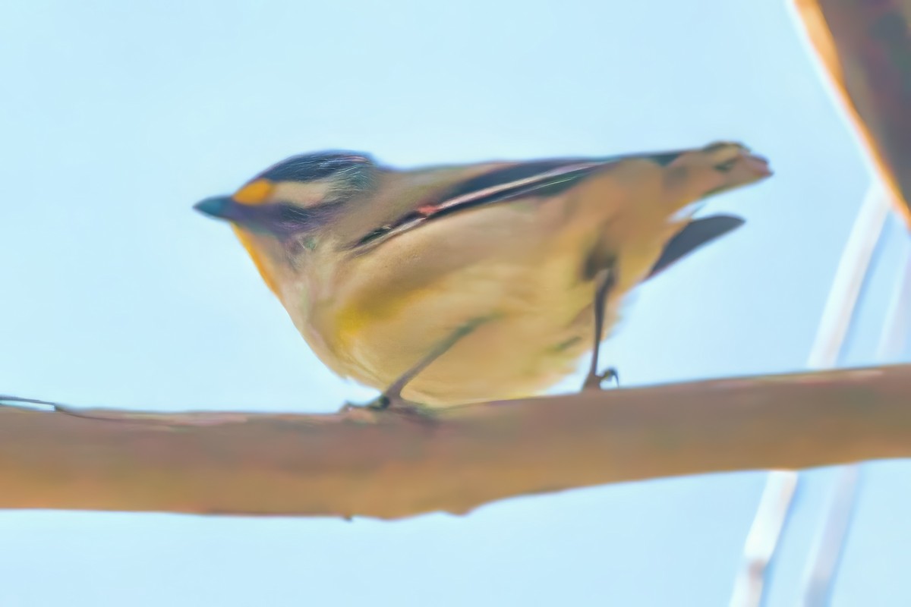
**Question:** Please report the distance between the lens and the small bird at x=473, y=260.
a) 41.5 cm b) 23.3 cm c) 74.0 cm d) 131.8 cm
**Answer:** b) 23.3 cm

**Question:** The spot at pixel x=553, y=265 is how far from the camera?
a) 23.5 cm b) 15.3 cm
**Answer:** a) 23.5 cm

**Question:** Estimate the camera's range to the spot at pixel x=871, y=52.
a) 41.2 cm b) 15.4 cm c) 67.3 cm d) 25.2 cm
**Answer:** d) 25.2 cm

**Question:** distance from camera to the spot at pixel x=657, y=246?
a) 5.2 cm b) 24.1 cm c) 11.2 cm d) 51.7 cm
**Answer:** b) 24.1 cm

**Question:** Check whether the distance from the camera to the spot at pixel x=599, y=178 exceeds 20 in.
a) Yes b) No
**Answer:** b) No

